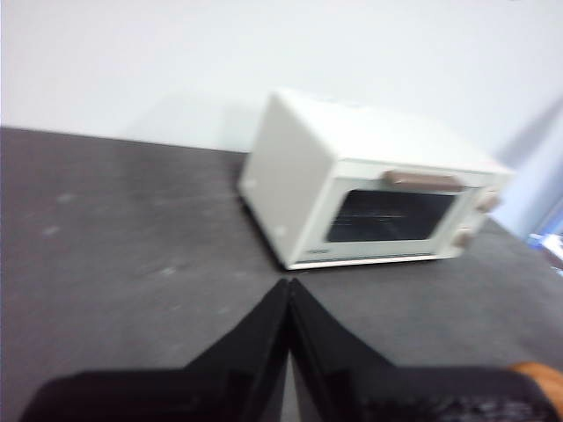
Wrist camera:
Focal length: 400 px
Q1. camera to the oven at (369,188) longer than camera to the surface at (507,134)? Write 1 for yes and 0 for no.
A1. 0

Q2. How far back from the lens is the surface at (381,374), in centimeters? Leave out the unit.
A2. 5.6

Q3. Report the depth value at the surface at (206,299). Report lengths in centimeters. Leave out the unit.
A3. 46.0

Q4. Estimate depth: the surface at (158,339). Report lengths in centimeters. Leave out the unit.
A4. 39.6

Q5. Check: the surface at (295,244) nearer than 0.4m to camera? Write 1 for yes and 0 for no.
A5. 0

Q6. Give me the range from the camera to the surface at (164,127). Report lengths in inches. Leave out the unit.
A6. 29.5

